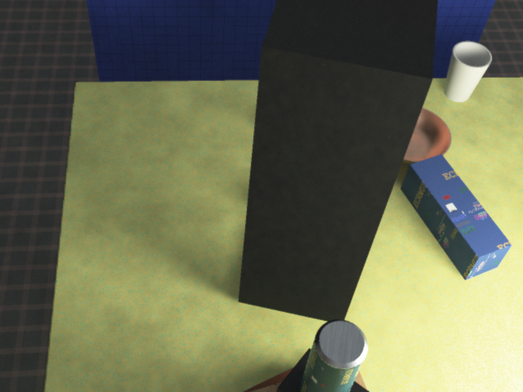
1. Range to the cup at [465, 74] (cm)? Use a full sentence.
The distance from the camera to the cup at [465, 74] is 130.8 centimetres.
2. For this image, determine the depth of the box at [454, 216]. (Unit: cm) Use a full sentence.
The box at [454, 216] appears at a camera distance of 111.3 centimetres.
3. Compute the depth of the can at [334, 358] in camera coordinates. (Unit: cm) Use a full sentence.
The can at [334, 358] has a depth from the camera of 66.5 centimetres.
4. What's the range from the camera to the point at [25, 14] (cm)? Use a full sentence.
The camera depth at the point at [25, 14] is 240.2 centimetres.
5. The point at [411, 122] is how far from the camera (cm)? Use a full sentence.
Along the camera's viewing axis, the point at [411, 122] is 69.8 centimetres out.
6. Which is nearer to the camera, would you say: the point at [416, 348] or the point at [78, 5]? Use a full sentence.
Between the point at [416, 348] and the point at [78, 5], the one that comes first in depth is the point at [416, 348].
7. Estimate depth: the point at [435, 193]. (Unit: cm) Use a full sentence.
The estimated depth of the point at [435, 193] from the camera is 114.0 centimetres.
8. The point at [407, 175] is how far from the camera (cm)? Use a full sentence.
From the viewpoint of this photo, the point at [407, 175] is 119.3 centimetres away.
